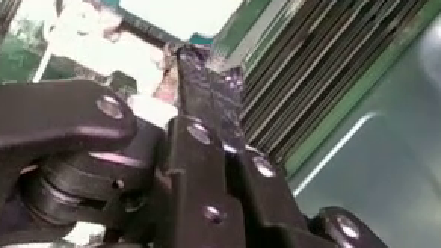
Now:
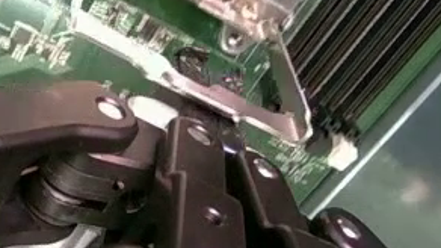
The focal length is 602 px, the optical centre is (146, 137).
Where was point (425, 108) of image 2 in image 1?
[340, 154]
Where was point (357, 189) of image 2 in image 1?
hidden
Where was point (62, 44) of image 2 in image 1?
hidden
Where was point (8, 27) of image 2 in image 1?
out of view
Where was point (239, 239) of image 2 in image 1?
on the gripper
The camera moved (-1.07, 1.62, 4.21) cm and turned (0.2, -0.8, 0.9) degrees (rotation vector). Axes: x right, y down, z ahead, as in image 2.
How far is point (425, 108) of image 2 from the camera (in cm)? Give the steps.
In image 1: (340, 154)
Lens distortion: small
Without the rotation = (340, 154) rotated by (-0.2, 0.8, -0.9) degrees = (350, 153)
Parallax in x = 350 - 425 = -75 px
Pixels from centre = 350 - 146 = 204 px
Depth = (focal length * move right - pixels from centre * move ahead) / parallax = (602 * (-1.07) - 204 * 4.21) / (-75) = (-644.14 - 858.84) / (-75) = -1502.98 / (-75) = 20.0 cm
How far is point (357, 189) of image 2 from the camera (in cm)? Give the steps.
In image 1: hidden, so can't triangulate
Depth ~ 21.3 cm
